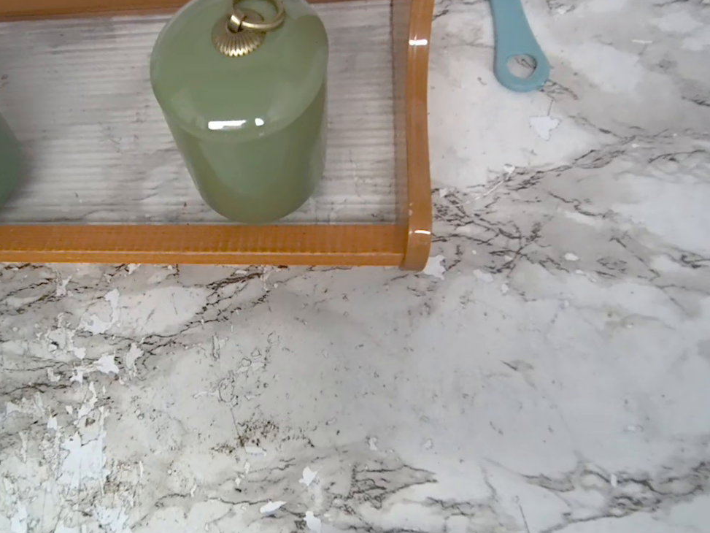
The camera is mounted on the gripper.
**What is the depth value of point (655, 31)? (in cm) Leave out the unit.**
34.9

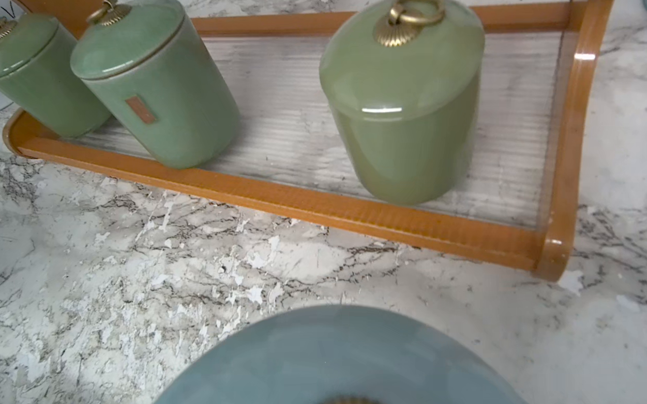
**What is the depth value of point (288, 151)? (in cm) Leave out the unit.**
28.1

